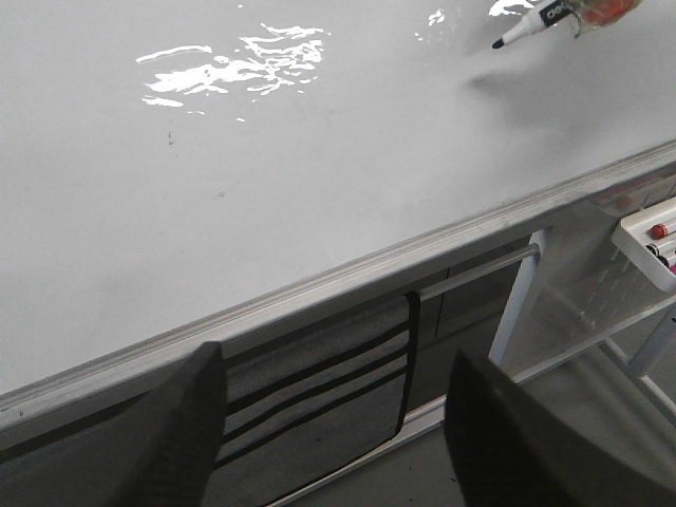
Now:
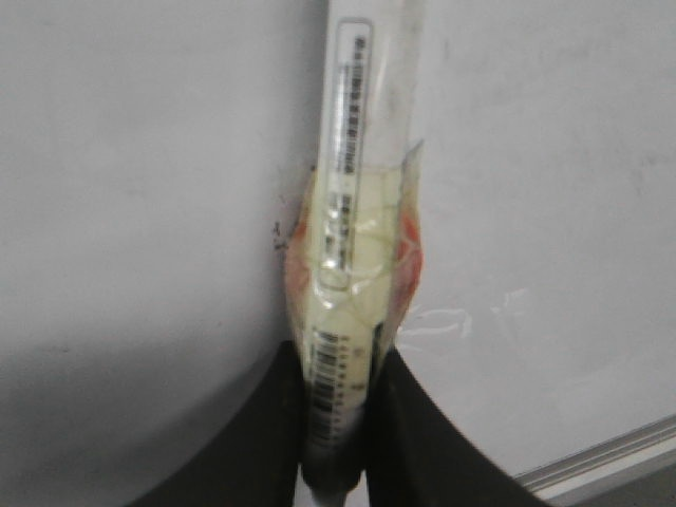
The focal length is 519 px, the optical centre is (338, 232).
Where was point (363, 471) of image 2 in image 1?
on the gripper
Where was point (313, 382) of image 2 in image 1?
moved
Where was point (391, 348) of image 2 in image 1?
on the gripper
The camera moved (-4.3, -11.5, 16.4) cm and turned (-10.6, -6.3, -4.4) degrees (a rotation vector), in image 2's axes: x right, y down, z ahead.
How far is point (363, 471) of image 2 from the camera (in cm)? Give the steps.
Match in image 1: it moves with the camera, so can't triangulate
Depth by eye: about 10.5 cm
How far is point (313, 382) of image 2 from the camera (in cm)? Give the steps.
Match in image 1: it moved, so can't triangulate
Depth by eye: about 9.5 cm
